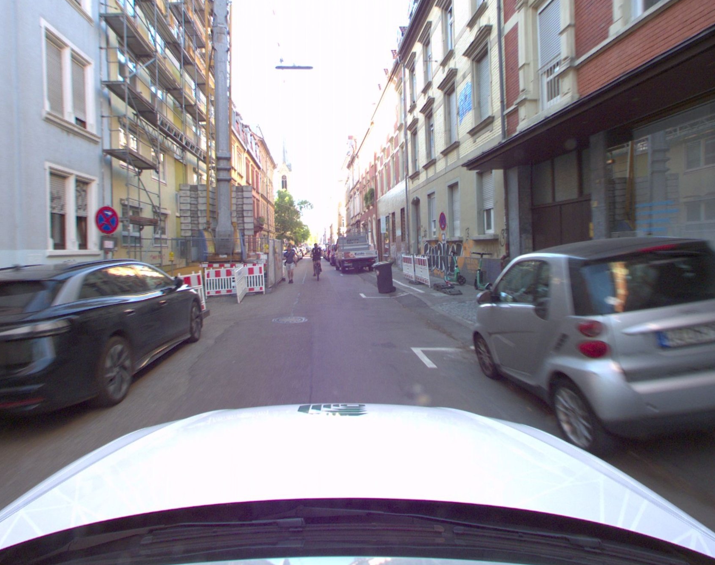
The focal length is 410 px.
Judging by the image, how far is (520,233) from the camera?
11.2 metres

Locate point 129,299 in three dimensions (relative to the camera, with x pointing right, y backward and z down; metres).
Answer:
(-2.76, -4.81, 0.20)

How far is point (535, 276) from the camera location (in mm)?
3952

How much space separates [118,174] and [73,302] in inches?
445

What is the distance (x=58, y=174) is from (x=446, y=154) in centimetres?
1327

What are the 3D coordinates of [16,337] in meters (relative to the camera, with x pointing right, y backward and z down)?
(-3.04, -3.50, 0.48)

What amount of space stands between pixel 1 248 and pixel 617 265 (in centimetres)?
1060

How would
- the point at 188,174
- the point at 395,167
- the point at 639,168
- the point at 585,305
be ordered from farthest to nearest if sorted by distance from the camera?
the point at 395,167 → the point at 188,174 → the point at 639,168 → the point at 585,305

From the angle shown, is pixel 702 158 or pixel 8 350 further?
pixel 702 158

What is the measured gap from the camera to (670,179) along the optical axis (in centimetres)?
713

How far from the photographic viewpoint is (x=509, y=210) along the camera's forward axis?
38.2 feet

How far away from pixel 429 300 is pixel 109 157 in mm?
10683

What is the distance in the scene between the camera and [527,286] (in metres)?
4.00

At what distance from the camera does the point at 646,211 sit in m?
7.66

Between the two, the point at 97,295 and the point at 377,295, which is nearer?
the point at 97,295

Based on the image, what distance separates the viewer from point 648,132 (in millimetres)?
7488

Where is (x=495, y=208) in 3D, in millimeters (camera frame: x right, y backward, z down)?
(4058, -12515, -2219)

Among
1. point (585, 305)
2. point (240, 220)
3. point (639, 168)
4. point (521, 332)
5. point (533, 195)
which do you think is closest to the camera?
point (585, 305)

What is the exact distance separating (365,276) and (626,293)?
1822 centimetres

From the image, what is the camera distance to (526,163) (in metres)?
10.7

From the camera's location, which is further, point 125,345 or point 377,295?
point 377,295

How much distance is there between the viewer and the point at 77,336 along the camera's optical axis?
3690 mm

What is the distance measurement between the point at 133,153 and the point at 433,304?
33.2ft
